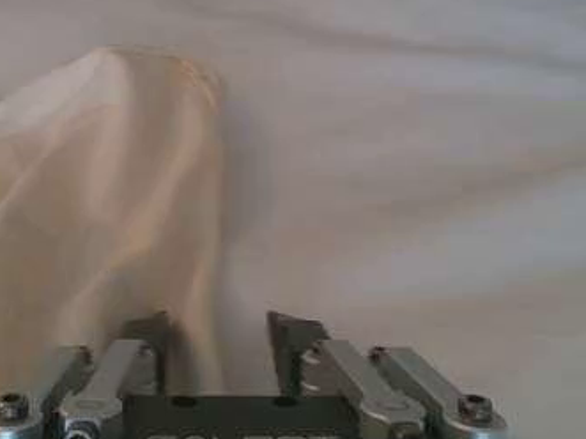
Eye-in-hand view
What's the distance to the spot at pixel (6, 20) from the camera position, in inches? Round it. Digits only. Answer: 18
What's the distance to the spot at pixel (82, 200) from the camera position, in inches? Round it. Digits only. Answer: 10
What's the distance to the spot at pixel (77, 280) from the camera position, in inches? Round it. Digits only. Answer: 9
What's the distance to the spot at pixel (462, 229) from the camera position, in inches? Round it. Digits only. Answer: 10
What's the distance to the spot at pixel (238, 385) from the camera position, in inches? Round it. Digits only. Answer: 8
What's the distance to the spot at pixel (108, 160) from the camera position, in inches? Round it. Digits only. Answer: 11
